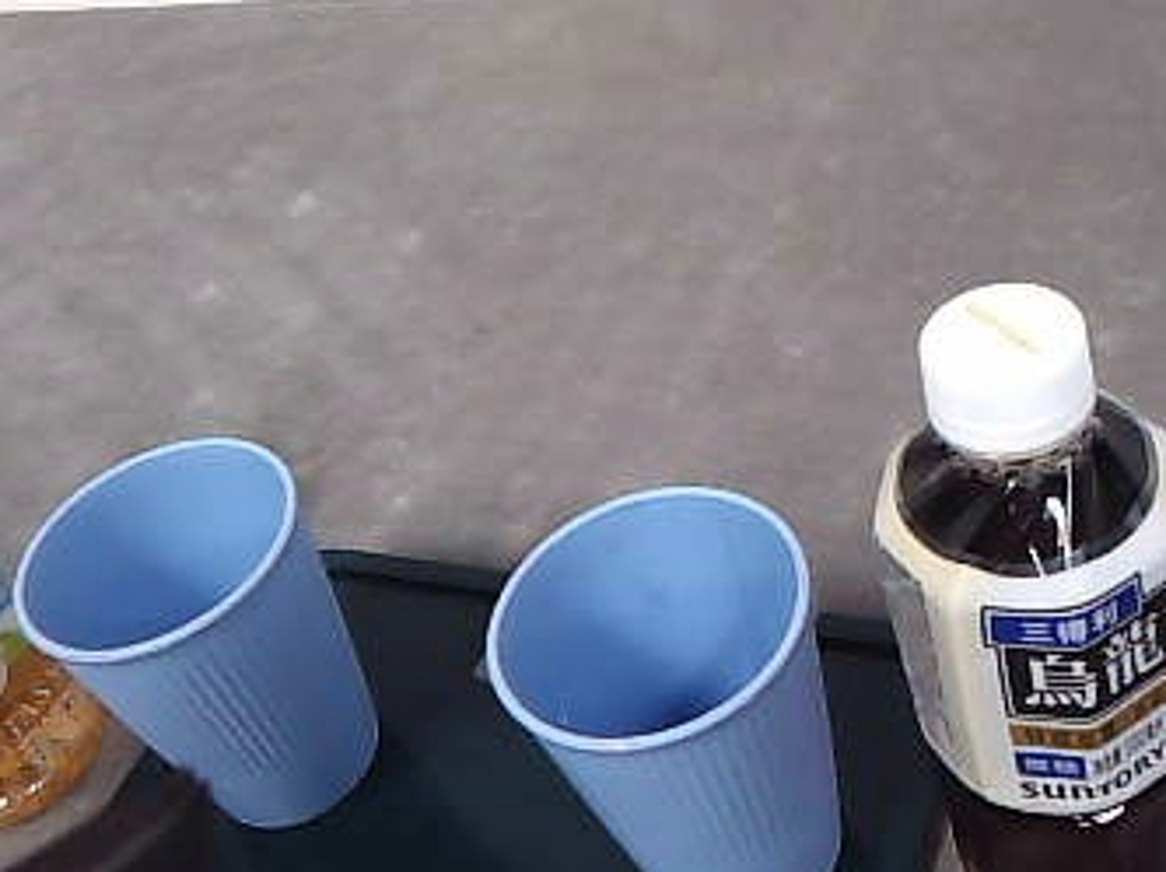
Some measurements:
Question: Which direction word would guide someone correctly about where the bottle located at (1031, 509) is relative to the cup, right or left?
Answer: right

Question: Which would a tape measure from the camera show a smaller reading for, the cup or the bottle located at (1031, 509)?
Answer: the bottle

Question: If the cup and the bottle located at (1031, 509) swapped places, would the cup end up farther right in the picture?
Answer: yes

Question: If a background remover erased everything farther away than the nearer of the cup and the bottle located at (1031, 509), would the cup survive?
Answer: no

